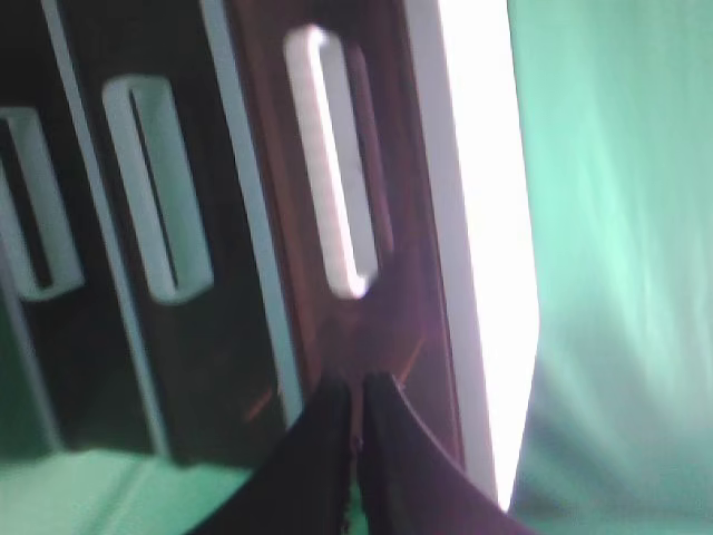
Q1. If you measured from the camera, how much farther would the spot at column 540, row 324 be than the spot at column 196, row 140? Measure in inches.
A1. 6.8 inches

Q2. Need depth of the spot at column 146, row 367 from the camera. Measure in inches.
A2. 12.3 inches

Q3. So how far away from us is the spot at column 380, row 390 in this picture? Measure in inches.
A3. 4.1 inches

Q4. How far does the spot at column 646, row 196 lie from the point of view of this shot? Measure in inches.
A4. 15.1 inches

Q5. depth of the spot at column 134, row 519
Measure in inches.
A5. 17.1 inches

